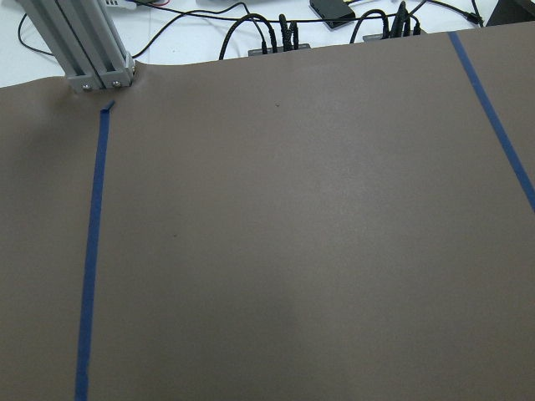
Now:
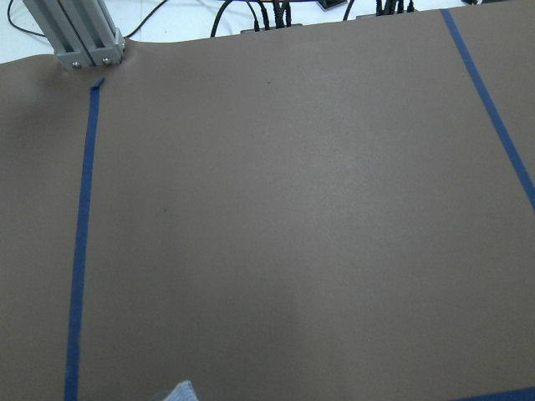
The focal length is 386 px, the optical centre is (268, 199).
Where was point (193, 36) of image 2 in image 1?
[201, 57]
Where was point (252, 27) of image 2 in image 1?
[259, 48]
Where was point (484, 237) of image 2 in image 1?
[496, 265]
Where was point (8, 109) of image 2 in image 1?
[18, 131]
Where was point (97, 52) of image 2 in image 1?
[107, 75]
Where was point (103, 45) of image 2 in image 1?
[113, 69]
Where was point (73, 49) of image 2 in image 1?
[83, 73]
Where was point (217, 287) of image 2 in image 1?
[226, 315]
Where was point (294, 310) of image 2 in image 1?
[304, 339]
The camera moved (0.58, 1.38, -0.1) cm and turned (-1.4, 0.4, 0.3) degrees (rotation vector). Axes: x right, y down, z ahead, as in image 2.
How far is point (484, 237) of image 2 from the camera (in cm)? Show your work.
Same point in image 1: (496, 265)
Lens distortion: small
Without the rotation = (496, 265) rotated by (1.4, -0.4, -0.3) degrees = (492, 254)
Parallax in y = 254 - 237 = 17 px
Pixels from centre = 254 - 199 = 55 px
Depth = (focal length * move down - pixels from centre * move ahead) / parallax = (386 * 1.38 - 55 * (-0.1)) / 17 = (532.68 - (-5.5)) / 17 = 538.18 / 17 = 31.7 cm
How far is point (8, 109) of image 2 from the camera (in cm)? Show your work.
Same point in image 1: (18, 131)
Lens distortion: small
Without the rotation = (18, 131) rotated by (1.4, -0.4, -0.3) degrees = (13, 122)
Parallax in y = 122 - 109 = 13 px
Pixels from centre = 122 - 199 = -77 px
Depth = (focal length * move down - pixels from centre * move ahead) / parallax = (386 * 1.38 - (-77) * (-0.1)) / 13 = (532.68 - 7.7) / 13 = 524.98 / 13 = 40.4 cm
